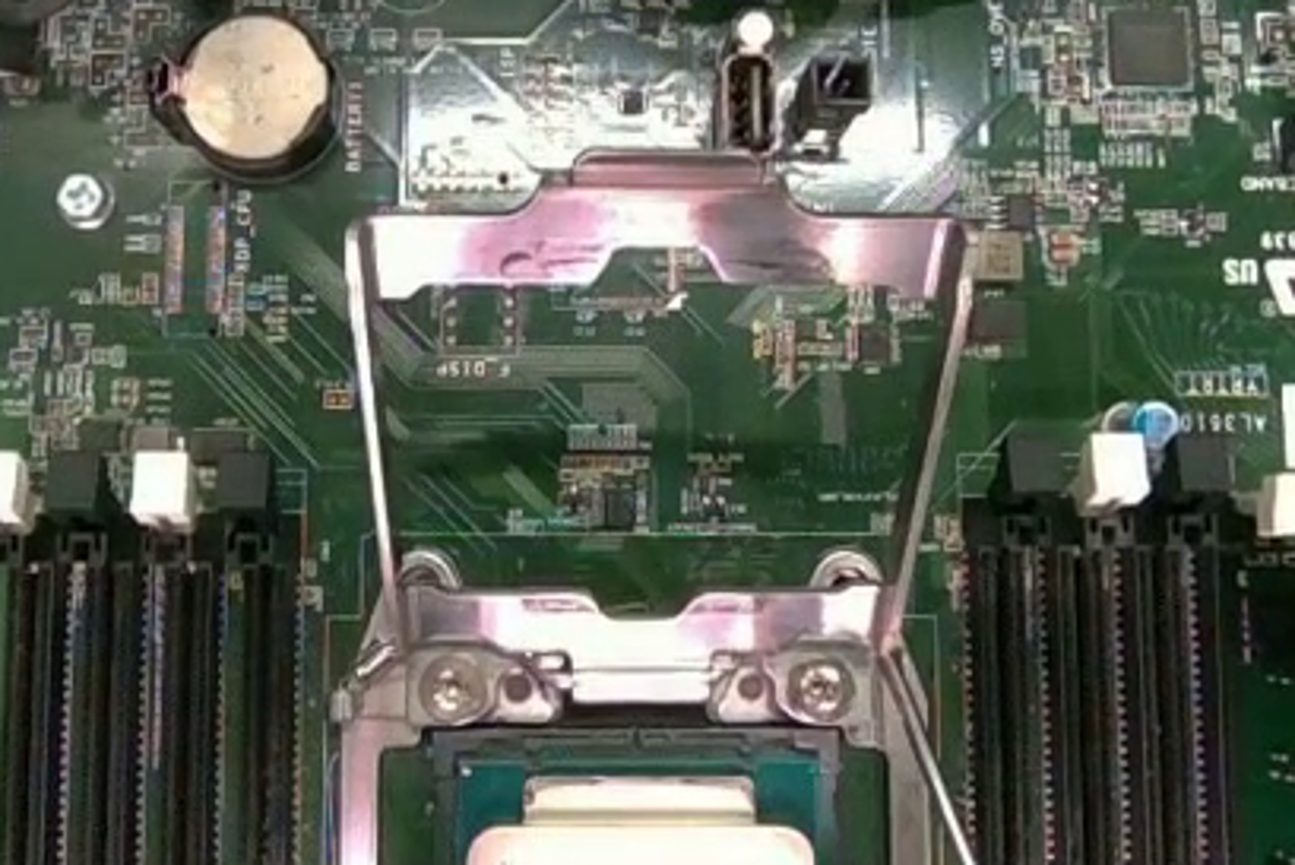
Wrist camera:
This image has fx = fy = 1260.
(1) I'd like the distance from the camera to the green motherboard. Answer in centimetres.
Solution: 17.3 centimeters
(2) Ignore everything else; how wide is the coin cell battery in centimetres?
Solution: 2.2 centimeters
